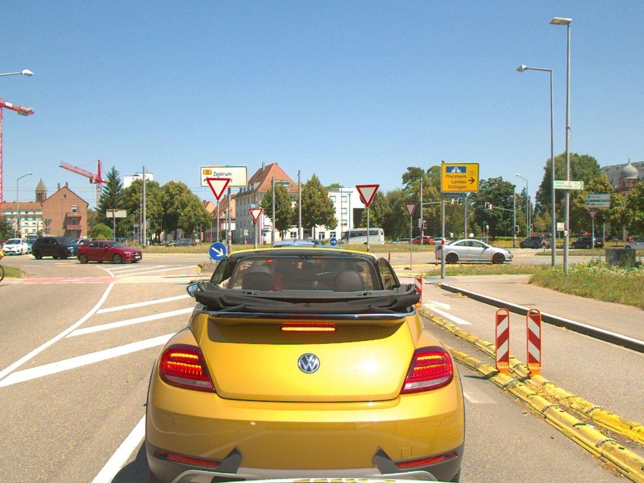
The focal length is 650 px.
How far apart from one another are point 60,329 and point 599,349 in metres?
8.85

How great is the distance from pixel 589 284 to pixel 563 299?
1779mm

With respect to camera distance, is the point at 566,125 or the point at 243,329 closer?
the point at 243,329

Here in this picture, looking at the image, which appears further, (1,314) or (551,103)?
(551,103)

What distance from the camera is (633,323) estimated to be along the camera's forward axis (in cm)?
1124

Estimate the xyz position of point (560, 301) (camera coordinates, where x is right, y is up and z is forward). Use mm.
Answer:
(5516, -1323, 15181)

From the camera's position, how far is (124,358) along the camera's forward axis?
844 cm

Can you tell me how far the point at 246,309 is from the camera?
3.66 metres

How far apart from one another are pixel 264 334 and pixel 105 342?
22.9ft

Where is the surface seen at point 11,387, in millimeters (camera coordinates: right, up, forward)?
(-3293, -1470, 6842)

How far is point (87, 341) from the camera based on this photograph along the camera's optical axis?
10.0 meters

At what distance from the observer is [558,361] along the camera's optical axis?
8504mm

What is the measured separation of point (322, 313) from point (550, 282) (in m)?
17.3

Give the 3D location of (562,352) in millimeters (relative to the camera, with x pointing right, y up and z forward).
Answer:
(3379, -1489, 9224)

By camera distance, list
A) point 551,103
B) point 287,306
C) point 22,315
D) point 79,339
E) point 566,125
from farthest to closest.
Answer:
point 551,103, point 566,125, point 22,315, point 79,339, point 287,306

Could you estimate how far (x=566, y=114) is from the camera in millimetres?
21029

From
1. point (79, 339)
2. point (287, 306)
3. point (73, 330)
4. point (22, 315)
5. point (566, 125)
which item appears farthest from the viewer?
point (566, 125)

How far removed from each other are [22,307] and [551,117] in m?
26.7

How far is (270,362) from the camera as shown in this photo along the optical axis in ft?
10.8

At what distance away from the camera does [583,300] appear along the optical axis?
15294 millimetres

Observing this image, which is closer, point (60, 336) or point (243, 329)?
point (243, 329)

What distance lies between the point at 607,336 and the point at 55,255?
148 feet

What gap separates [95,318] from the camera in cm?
1300
